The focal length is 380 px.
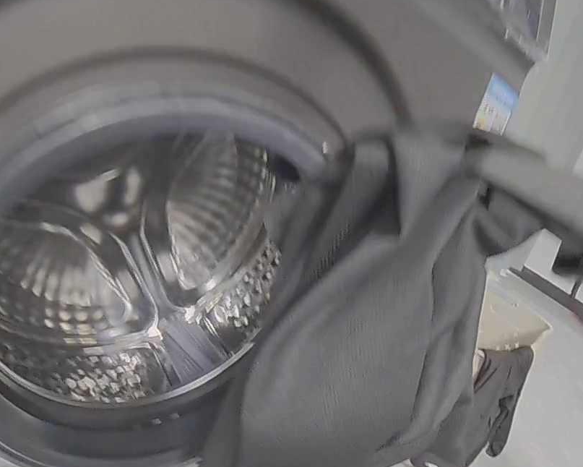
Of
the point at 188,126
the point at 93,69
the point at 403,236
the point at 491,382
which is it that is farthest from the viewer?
the point at 491,382

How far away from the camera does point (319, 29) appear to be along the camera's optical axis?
8.50 inches

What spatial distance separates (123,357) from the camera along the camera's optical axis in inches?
21.42

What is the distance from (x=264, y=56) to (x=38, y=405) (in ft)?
1.049

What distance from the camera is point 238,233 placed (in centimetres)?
62.6

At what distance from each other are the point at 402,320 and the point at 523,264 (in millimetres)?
2523

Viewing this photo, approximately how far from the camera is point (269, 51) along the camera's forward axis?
0.694 ft

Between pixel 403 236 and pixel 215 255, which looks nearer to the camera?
pixel 403 236

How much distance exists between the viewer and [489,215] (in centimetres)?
14.4

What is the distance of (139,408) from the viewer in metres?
0.352

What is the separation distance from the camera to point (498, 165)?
0.143 m

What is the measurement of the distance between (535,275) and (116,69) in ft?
8.525

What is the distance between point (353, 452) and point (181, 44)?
0.689 feet

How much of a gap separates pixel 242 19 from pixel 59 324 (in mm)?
483

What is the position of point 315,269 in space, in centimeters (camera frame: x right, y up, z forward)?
(0.9, -1.4, 14.9)

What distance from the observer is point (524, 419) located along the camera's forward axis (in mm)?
907

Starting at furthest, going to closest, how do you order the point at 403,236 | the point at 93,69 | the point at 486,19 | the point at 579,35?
1. the point at 579,35
2. the point at 486,19
3. the point at 93,69
4. the point at 403,236

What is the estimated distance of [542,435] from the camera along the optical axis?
85.3 cm

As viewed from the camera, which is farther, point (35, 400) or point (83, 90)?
point (35, 400)

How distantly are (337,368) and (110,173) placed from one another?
42.7cm

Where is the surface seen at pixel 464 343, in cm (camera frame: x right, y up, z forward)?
(7.6, -4.7, 14.8)

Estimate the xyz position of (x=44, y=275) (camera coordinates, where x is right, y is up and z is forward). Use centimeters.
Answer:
(-33.5, -4.2, 46.8)

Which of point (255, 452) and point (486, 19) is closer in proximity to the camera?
point (255, 452)
